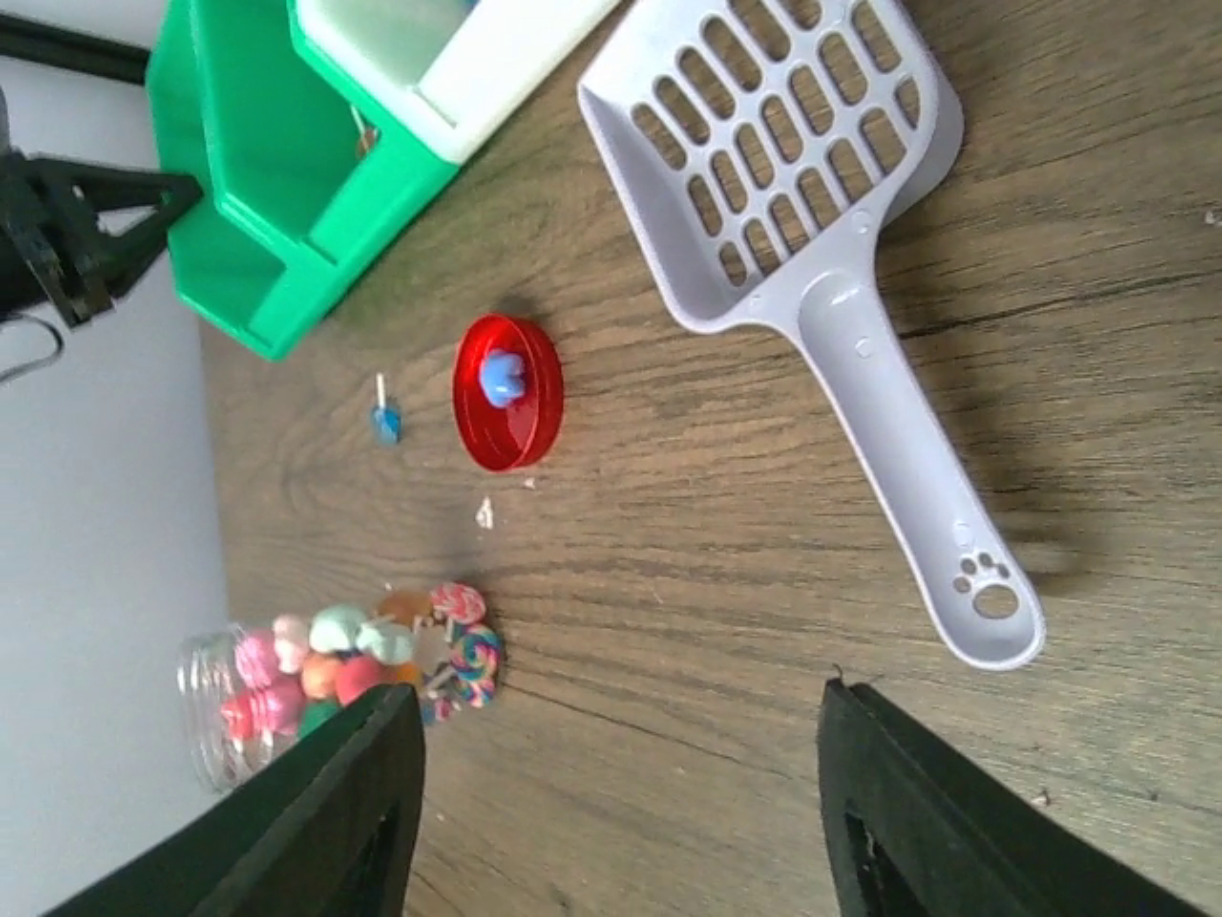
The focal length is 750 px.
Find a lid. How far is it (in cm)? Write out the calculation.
Position in the image: (510, 438)
Edges: (507, 318), (507, 469)
Size in pixels = 469 - 318 = 151 px
Real size ≈ 6.2 cm
Distance = focal length · real size / size in pixels = 750 · 6.2 / 151 = 30.8 cm
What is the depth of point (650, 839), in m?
0.274
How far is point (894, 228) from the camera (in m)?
0.184
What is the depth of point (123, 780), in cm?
70.6
